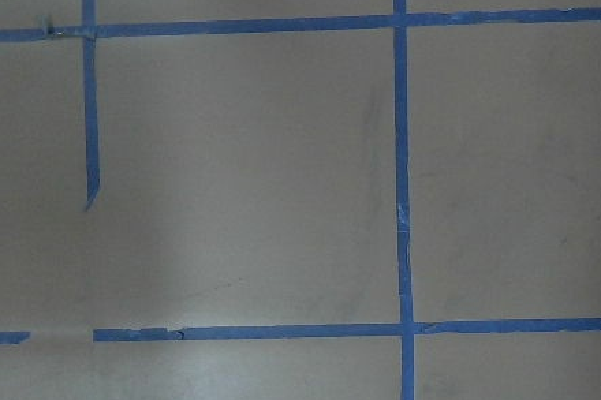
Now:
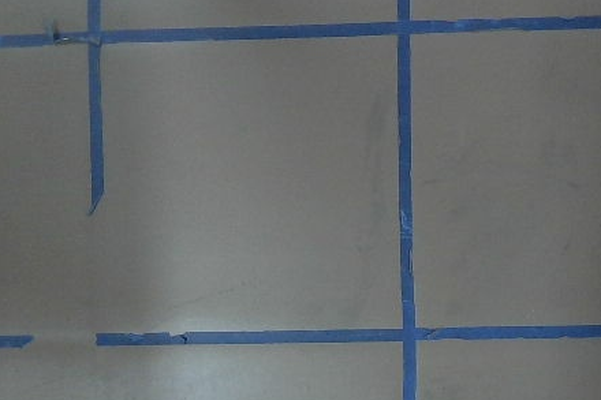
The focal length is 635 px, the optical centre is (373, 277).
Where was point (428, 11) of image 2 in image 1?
[424, 3]
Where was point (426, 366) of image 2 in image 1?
[424, 360]
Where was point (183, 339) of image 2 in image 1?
[180, 334]
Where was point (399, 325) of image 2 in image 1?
[397, 319]
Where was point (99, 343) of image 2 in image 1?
[96, 339]
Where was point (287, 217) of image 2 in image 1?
[284, 212]
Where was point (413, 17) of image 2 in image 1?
[409, 9]
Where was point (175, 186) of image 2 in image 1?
[171, 181]
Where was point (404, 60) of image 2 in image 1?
[401, 53]
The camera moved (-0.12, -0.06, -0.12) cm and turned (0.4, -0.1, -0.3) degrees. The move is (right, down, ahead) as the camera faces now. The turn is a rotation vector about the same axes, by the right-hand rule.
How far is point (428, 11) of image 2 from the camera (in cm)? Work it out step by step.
Same point in image 1: (424, 3)
Lens distortion: small
Corrected for the turn = (424, 3) rotated by (-0.4, 0.1, 0.3) degrees = (426, 8)
Parallax in y = 8 - 11 = -3 px, too small to triangulate
Depth: about 49.1 cm
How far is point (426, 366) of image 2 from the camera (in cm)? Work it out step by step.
Same point in image 1: (424, 360)
Lens distortion: small
Corrected for the turn = (424, 360) rotated by (-0.4, 0.1, 0.3) degrees = (425, 365)
Parallax in x = 425 - 426 = -1 px, too small to triangulate
Depth: about 50.4 cm
